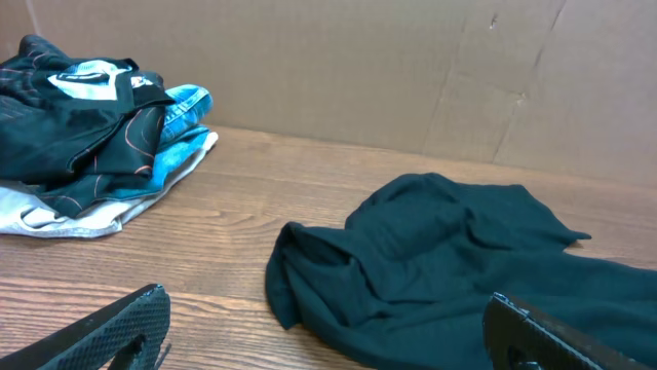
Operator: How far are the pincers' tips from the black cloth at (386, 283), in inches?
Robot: 9.9
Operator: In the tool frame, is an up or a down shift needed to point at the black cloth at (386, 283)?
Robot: down
